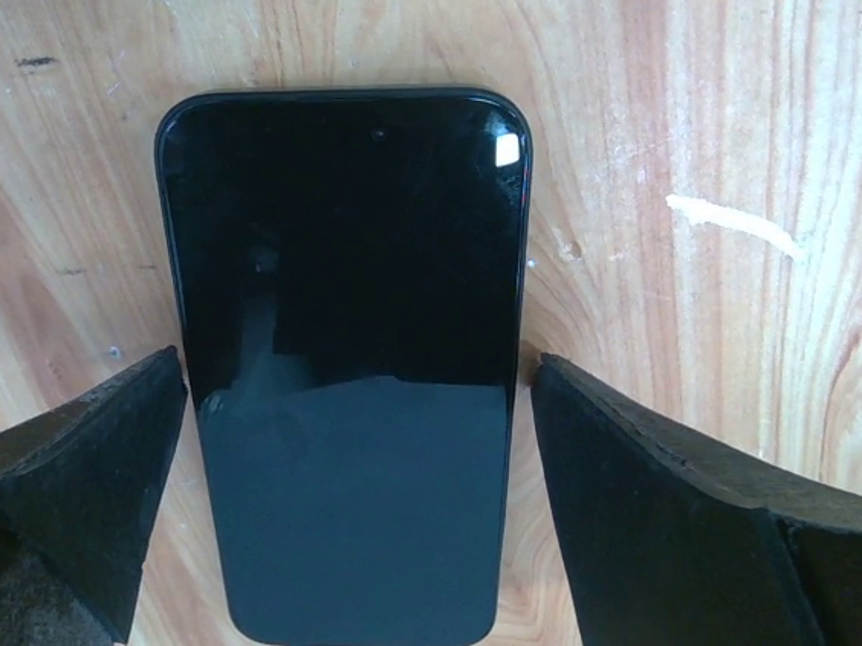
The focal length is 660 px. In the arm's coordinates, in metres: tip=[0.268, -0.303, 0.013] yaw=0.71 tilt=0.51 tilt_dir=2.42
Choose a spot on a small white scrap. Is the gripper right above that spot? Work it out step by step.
Small white scrap: pixel (696, 209)
Spot straight below the gripper: (357, 363)
Gap right in the image ≈ 0.069 m
Gap up in the image ≈ 0.037 m
Image right, in the arm's axes = (cos(yaw), sin(yaw)) = (cos(0.71), sin(0.71)) = (0.758, 0.652)
Image up, in the arm's axes = (-sin(yaw), cos(yaw)) = (-0.652, 0.758)
Move = gap right × image right + gap up × image up = 0.069 × (0.758, 0.652) + 0.037 × (-0.652, 0.758) = (0.028, 0.073) m
Target = tip + move = (0.268, -0.303) + (0.028, 0.073) = (0.296, -0.230) m
Distance to move = √(0.028² + 0.073²) = 0.078 m
Lined up (within 0.02 m)? 0.078 ≥ 0.02, so no
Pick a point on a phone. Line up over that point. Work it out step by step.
Phone: pixel (344, 194)
Spot straight below the gripper: (357, 363)
Gap right in the image ≈ -0.003 m
Gap up in the image ≈ 0.041 m
Image right, in the arm's axes = (cos(yaw), sin(yaw)) = (cos(0.71), sin(0.71)) = (0.758, 0.652)
Image up, in the arm's axes = (-sin(yaw), cos(yaw)) = (-0.652, 0.758)
Move = gap right × image right + gap up × image up = -0.003 × (0.758, 0.652) + 0.041 × (-0.652, 0.758) = (-0.029, 0.029) m
Target = tip + move = (0.268, -0.303) + (-0.029, 0.029) = (0.239, -0.274) m
Distance to move = √((-0.029)² + 0.029²) = 0.041 m
Lined up already (within 0.02 m)? 0.041 ≥ 0.02, so no
